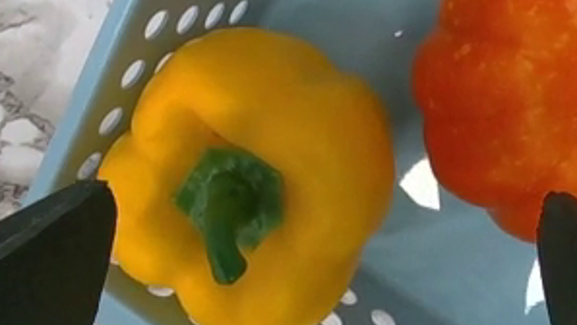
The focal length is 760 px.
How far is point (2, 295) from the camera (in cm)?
10.2
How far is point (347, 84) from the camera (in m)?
0.198
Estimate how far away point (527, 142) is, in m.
0.174
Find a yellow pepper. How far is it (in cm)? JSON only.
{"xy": [250, 173], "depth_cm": 18.2}
